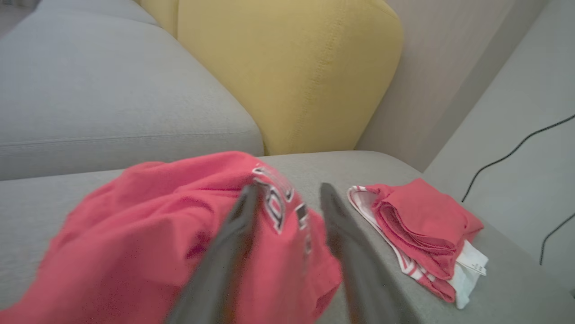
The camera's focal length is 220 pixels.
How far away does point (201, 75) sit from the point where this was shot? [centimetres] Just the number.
64.0
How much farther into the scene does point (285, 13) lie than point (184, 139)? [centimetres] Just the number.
7.4
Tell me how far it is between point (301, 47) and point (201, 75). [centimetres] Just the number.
33.0
